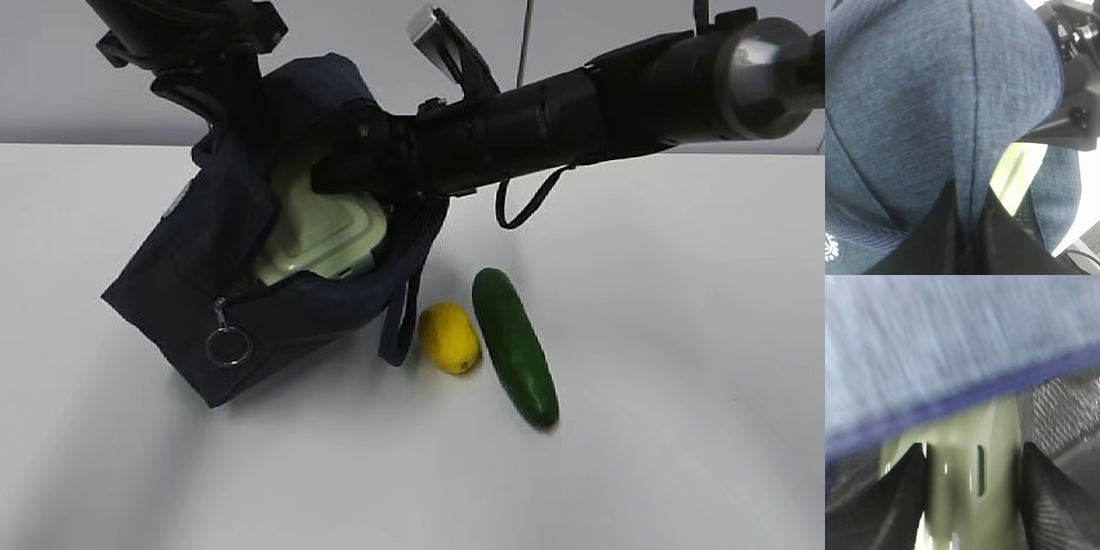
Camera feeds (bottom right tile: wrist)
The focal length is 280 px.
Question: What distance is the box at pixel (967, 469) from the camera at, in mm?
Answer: 89mm, roughly.

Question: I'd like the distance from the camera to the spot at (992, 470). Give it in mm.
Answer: It's 92mm away.

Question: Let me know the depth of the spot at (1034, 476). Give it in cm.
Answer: It's 9.2cm away.

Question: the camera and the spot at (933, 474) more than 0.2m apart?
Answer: No

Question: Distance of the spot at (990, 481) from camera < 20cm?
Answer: Yes

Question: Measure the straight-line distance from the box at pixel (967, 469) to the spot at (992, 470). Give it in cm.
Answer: About 0.9cm.

